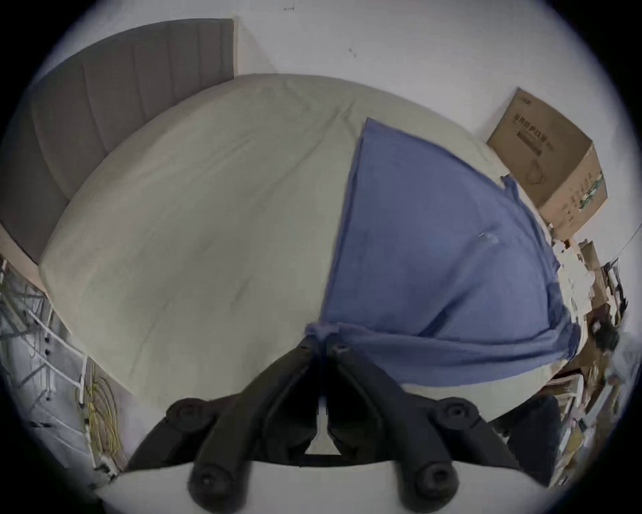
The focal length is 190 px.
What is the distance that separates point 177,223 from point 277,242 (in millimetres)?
114

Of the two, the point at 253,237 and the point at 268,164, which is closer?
the point at 253,237

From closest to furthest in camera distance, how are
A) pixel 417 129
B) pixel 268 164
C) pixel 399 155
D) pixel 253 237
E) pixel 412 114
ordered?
pixel 253 237, pixel 268 164, pixel 399 155, pixel 417 129, pixel 412 114

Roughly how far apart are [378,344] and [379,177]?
20.4cm

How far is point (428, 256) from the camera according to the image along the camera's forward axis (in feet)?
0.615

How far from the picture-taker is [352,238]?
0.185 metres

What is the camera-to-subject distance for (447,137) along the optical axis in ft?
1.468

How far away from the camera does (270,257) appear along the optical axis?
163mm

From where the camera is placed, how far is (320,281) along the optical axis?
6.34 inches

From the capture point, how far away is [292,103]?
0.352 m

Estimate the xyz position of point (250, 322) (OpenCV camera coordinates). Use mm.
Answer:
(-56, 51, 138)

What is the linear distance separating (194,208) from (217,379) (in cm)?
16.8

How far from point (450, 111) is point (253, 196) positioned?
1191 mm

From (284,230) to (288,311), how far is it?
75mm

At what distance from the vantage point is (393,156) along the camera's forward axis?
0.265m

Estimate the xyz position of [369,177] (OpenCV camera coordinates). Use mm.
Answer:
(64, -106, 231)

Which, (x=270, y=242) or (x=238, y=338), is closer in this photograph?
(x=238, y=338)

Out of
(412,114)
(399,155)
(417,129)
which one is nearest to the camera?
(399,155)

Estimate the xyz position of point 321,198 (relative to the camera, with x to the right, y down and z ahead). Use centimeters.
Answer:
(0.0, -6.4, 20.1)

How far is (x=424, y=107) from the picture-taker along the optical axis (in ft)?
2.261

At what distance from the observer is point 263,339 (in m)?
0.134

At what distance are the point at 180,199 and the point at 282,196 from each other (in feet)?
0.403

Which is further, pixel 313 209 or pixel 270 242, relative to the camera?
pixel 313 209
